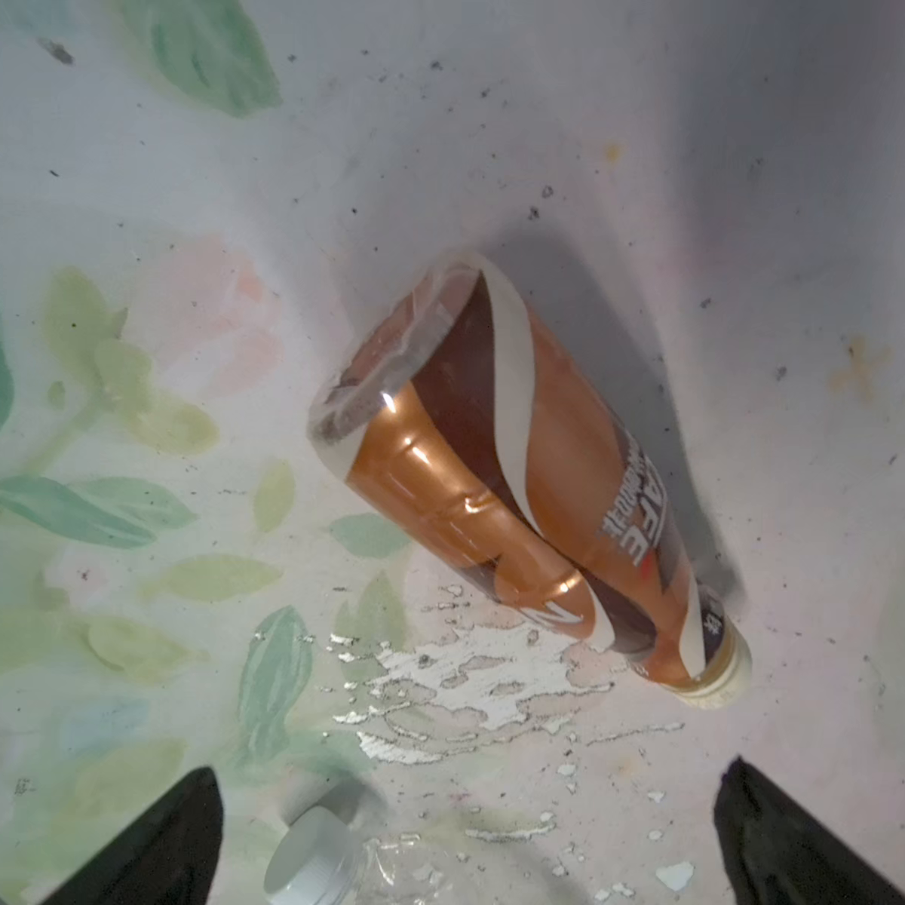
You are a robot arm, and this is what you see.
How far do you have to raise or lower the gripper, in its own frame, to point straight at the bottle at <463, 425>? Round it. up: 0.05 meters
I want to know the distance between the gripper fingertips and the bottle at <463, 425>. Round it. 0.06 meters
